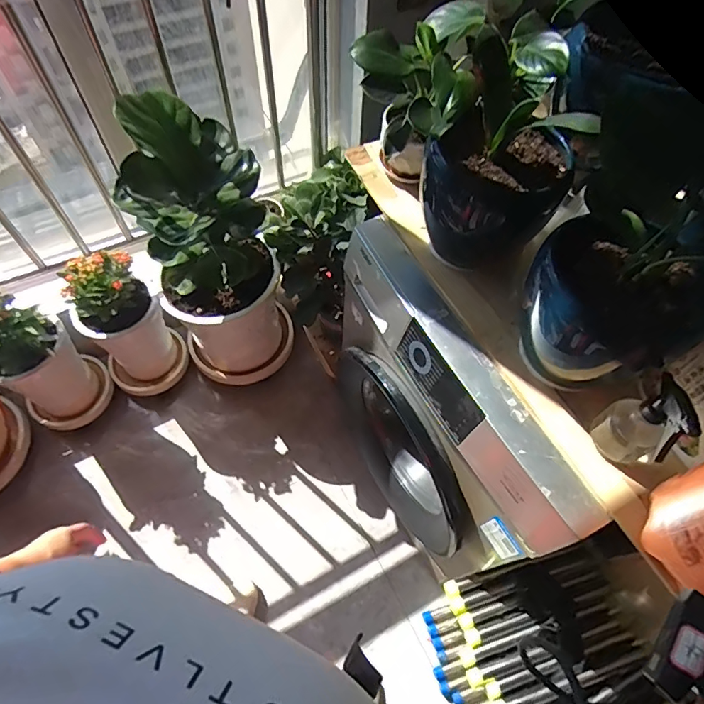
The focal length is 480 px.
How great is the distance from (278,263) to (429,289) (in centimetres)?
63.7

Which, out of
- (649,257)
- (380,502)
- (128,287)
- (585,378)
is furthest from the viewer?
(380,502)

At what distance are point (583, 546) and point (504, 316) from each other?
1.935ft

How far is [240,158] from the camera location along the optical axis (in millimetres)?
981

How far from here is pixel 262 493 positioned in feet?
4.661

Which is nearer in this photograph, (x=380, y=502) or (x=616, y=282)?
(x=616, y=282)

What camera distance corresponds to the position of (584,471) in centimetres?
63.6

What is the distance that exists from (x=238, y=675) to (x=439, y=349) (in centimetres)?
55.2

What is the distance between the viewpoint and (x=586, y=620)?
915 millimetres

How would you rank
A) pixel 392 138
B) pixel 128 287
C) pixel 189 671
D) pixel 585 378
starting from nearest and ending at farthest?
1. pixel 189 671
2. pixel 585 378
3. pixel 392 138
4. pixel 128 287

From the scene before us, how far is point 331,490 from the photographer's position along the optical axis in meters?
1.440

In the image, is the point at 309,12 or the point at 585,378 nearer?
the point at 585,378

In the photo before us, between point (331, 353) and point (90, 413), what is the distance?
31.40 inches

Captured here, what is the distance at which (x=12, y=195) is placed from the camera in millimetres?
1495

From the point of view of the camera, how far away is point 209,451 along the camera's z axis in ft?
4.975

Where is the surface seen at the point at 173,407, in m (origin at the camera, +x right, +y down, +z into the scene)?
(-0.584, 0.182, 1.555)

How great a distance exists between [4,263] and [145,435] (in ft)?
2.242

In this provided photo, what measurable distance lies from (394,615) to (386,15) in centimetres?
151.6

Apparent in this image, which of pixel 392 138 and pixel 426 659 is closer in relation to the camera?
pixel 392 138

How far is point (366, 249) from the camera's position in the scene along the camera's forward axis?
0.802m

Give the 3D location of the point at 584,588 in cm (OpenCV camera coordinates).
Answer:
(46.2, 47.0, 94.5)

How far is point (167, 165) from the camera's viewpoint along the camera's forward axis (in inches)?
41.58

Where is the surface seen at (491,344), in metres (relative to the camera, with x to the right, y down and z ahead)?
(0.212, -0.011, 0.723)
